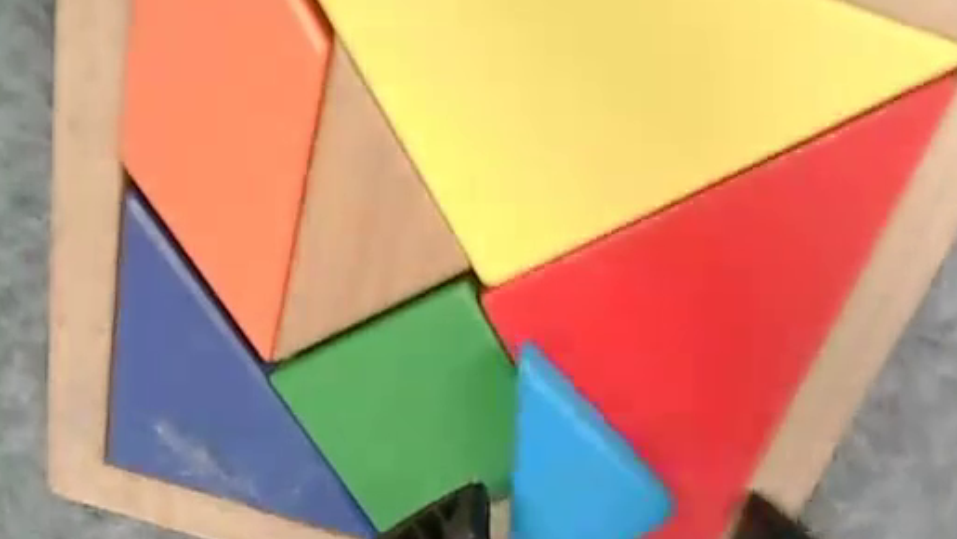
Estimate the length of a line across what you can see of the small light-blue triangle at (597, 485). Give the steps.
Physical size ~ 2.5 cm
Endpoints: (514, 481), (666, 489)
Size in pixels = sqrt((666 - 514)**2 + (489 - 481)**2) = 152 px
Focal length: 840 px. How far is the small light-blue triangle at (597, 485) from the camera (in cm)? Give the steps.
Depth = focal length * physical size / size in pixels = 840 * 2.5 / 152 = 13.8 cm
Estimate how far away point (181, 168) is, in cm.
12.3
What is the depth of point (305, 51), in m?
0.115
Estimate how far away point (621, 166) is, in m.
0.121
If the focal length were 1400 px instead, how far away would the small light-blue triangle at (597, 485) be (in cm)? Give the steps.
Depth = focal length * physical size / size in pixels = 1400 * 2.5 / 152 = 23.0 cm
